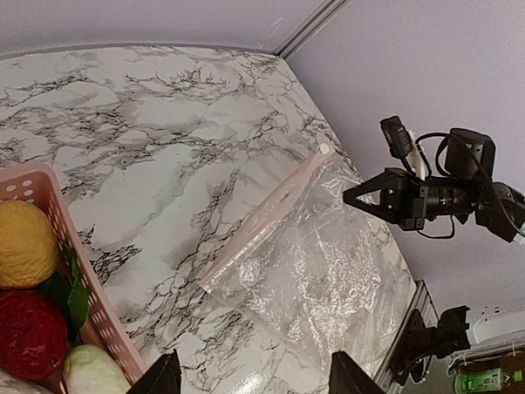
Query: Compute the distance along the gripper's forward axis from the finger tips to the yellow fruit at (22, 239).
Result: 8.5 cm from the fingertips.
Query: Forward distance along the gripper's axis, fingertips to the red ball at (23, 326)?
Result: Around 4.3 cm forward.
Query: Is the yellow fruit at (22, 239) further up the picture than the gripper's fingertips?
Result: Yes.
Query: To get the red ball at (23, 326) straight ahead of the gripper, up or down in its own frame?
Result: In the gripper frame, pointing straight at the red ball at (23, 326) requires the gripper to move down.
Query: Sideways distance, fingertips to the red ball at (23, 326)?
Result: Roughly 15.8 cm left for the red ball at (23, 326).
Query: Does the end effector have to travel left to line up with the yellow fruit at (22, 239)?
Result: yes
